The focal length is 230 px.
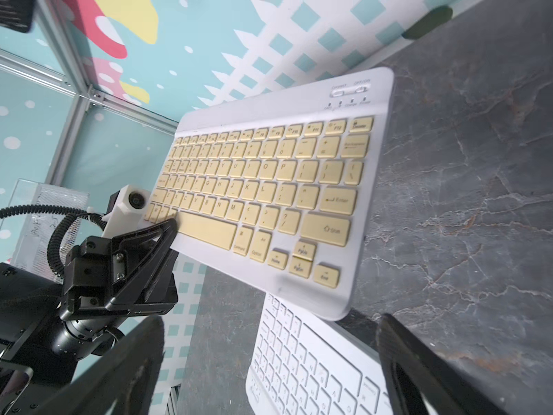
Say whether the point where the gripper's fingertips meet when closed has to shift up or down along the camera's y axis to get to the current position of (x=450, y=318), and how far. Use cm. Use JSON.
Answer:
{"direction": "down", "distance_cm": 3.0}

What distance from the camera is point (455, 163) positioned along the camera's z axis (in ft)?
0.66

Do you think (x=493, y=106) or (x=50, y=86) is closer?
(x=493, y=106)

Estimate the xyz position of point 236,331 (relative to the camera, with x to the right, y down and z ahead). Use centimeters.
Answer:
(-8.0, 22.6, 45.8)

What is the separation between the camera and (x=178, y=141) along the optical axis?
0.918 feet

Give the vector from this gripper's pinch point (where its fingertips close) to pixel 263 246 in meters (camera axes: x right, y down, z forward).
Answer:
(-0.007, -0.024, 0.059)

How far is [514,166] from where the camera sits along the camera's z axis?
17.0 centimetres

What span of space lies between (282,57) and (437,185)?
0.31 metres

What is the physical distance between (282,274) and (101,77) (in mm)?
687

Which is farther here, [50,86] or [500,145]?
[50,86]

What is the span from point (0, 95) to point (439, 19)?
2.868 ft

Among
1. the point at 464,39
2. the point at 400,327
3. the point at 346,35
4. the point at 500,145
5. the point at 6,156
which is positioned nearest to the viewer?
the point at 400,327

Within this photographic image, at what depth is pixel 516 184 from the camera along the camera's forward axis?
167 mm

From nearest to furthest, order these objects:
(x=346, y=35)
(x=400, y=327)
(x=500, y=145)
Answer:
1. (x=400, y=327)
2. (x=500, y=145)
3. (x=346, y=35)

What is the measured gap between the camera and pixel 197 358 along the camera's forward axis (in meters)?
0.60

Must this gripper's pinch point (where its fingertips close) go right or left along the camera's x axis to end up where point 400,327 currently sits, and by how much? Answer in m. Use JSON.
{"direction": "right", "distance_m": 0.047}

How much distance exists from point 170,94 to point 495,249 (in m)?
0.65

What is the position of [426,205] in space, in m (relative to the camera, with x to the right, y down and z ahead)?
(0.135, -0.002, 0.214)

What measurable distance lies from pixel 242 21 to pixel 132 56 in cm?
27.4

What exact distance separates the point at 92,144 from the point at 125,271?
0.58 metres

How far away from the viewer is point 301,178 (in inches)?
6.16

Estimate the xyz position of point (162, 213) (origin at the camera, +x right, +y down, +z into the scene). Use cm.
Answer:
(-12.2, 0.6, 24.5)

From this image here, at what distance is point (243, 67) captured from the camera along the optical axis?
1.405 feet

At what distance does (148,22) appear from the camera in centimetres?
36.8

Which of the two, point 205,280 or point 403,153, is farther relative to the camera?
point 205,280

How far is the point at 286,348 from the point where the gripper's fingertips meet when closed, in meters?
0.22

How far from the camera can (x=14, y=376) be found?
0.23 m
